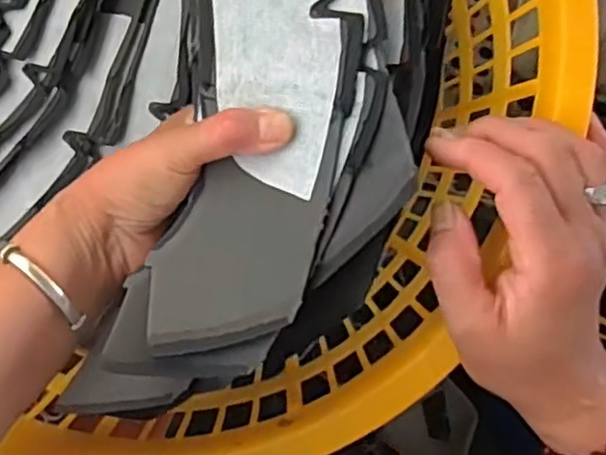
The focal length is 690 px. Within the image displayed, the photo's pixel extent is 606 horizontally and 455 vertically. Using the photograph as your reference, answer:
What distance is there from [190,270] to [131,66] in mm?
190

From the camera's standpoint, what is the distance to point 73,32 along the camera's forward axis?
1.363 feet

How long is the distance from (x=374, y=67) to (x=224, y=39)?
7.4 cm

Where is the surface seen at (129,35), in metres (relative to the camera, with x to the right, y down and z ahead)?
(-0.114, -0.126, 0.430)

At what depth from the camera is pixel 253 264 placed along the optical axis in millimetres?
301

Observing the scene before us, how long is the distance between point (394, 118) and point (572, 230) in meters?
0.086

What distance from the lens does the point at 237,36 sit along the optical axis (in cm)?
32.5

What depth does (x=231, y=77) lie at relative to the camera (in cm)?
32.5

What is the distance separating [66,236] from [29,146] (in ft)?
0.451

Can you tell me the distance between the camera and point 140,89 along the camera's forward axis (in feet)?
1.434

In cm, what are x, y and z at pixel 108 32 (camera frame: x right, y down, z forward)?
(-12.8, -12.8, 42.7)

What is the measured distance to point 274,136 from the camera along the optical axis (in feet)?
1.014

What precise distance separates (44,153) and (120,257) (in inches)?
5.50

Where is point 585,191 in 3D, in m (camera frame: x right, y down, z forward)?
(0.121, -0.018, 0.323)

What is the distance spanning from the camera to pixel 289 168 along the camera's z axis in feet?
1.027

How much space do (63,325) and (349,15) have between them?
0.631ft

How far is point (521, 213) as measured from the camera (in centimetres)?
30.2

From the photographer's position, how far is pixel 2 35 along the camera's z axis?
1.340ft
